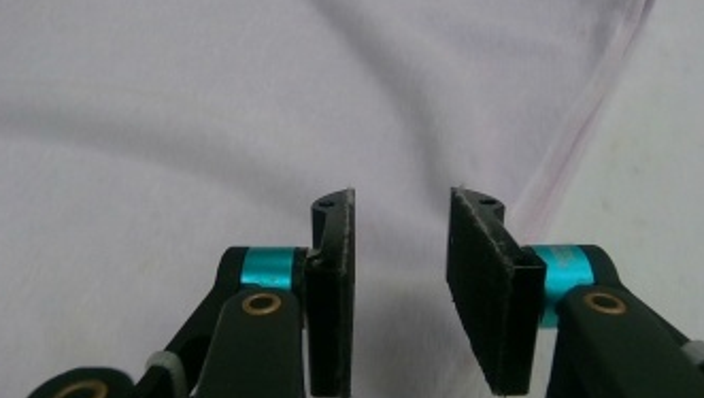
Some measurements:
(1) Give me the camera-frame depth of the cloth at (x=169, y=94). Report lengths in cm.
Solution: ~21.6 cm.
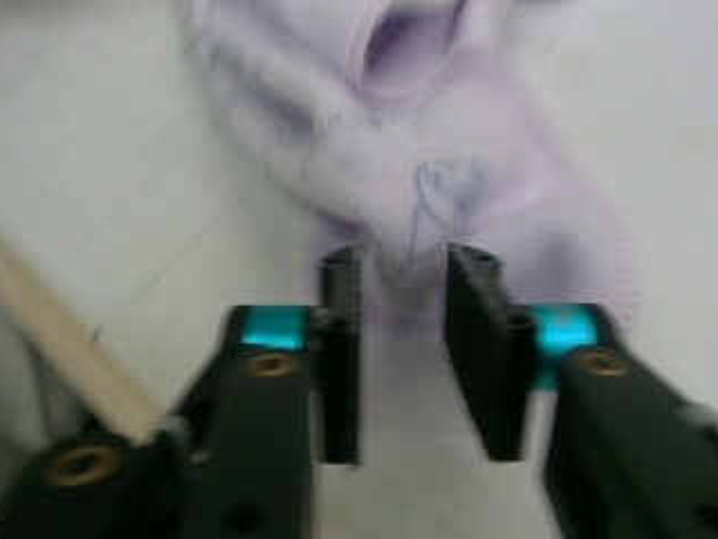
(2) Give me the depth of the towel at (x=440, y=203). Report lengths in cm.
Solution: ~16.6 cm.
